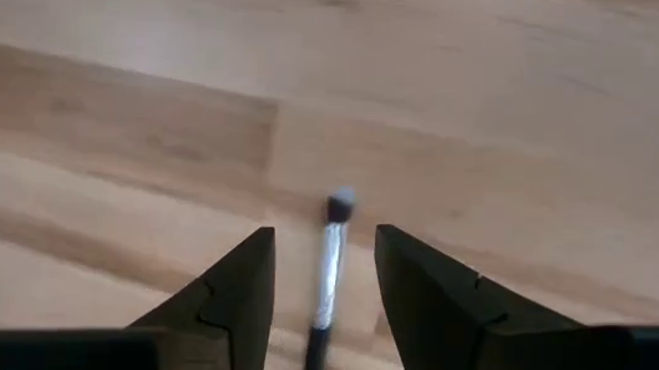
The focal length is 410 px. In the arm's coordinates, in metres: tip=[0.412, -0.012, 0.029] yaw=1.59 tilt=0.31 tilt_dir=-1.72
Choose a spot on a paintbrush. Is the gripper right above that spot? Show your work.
Paintbrush: pixel (325, 259)
Going straight down, the gripper lands at: (354, 196)
Gap right in the image ~ -0.008 m
Gap up in the image ~ -0.026 m
Image right, in the arm's axes = (cos(yaw), sin(yaw)) = (cos(1.59), sin(1.59)) = (-0.019, 1.000)
Image up, in the arm's axes = (-sin(yaw), cos(yaw)) = (-1.000, -0.019)
Move = gap right * image right + gap up * image up = -0.008 * (-0.019, 1.000) + (-0.026) * (-1.000, -0.019) = (0.026, -0.008) m
New position = tip + move = (0.412, -0.012) + (0.026, -0.008) = (0.438, -0.020) m
Distance to move = sqrt(0.026**2 + (-0.008)**2) = 0.027 m
Lined up (within 0.02 m)? 0.027 >= 0.02, so no
